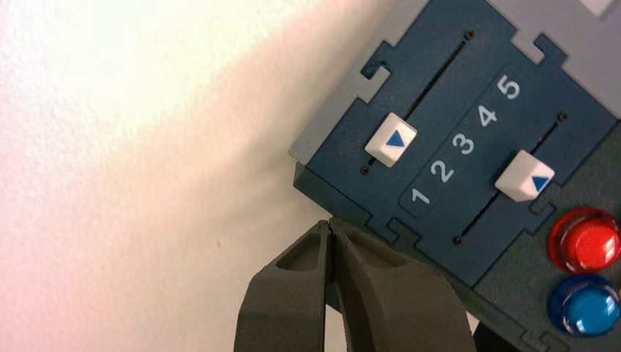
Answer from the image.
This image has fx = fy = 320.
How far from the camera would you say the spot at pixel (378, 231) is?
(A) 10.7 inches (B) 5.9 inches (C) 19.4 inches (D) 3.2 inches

B

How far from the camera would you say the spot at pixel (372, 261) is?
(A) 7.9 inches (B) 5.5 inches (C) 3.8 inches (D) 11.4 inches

C

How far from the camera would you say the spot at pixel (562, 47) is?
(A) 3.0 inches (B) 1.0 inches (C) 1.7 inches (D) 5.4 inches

D

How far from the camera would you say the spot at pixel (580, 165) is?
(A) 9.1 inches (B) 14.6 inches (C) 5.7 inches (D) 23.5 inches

C

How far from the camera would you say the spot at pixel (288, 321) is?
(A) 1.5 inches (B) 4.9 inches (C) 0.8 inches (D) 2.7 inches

D

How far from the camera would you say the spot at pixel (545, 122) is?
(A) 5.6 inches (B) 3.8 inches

A

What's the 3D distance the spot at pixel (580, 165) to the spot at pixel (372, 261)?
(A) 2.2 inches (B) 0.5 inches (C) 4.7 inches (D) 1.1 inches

C

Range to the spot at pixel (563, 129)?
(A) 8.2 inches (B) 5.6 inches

B

